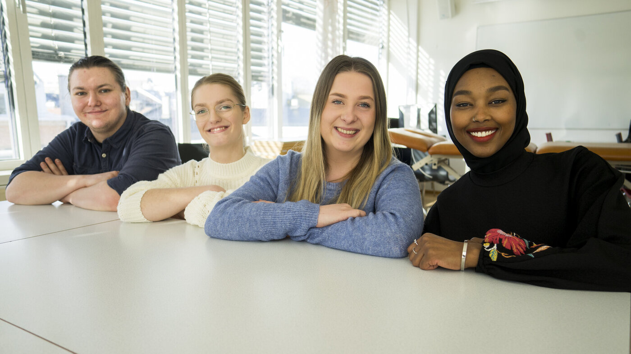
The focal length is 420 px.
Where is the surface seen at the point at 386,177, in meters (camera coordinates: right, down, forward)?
(0.21, 0.00, 1.27)

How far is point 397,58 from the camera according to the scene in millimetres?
6836

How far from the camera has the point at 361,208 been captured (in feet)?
4.15

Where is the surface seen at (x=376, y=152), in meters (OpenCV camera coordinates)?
(0.19, -0.08, 1.32)

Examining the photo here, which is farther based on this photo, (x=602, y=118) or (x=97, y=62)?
(x=602, y=118)

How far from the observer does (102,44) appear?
3.22m

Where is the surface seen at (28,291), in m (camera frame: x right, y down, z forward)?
(-0.58, 0.23, 0.86)

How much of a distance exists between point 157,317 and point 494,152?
2.86 ft

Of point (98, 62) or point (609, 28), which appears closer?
point (98, 62)

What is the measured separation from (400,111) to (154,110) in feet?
10.5

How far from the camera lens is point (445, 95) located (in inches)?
46.9

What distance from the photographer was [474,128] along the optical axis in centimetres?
111

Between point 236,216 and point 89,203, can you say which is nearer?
point 236,216

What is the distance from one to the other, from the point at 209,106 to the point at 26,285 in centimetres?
90

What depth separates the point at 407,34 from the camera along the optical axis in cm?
675

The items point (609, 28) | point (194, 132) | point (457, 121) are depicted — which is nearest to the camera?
point (457, 121)

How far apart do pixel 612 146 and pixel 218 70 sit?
3351mm

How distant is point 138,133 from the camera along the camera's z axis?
80.4 inches

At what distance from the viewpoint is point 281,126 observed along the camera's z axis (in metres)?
4.99

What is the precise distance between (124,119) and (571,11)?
5.79 metres

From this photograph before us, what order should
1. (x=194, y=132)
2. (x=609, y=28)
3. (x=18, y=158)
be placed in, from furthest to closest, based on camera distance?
1. (x=609, y=28)
2. (x=194, y=132)
3. (x=18, y=158)

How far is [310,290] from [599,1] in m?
6.26

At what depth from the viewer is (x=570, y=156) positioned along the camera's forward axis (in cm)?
104
